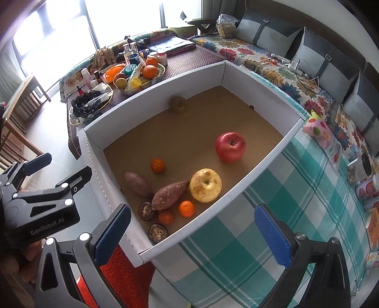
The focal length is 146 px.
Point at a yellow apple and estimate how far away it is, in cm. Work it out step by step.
Location: (205, 184)
Opposite edges: (195, 199), (216, 171)
Apparent size = √((216 − 195)² + (199 − 171)²) = 35 px
True size ≈ 6.6 cm
Distance from the camera = focal length × true size / apparent size = 146 × 6.6 / 35 = 27.5 cm
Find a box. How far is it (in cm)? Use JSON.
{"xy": [260, 165], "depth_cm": 23.1}
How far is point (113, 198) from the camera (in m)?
0.231
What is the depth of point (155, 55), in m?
0.587
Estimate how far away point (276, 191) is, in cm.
31.2
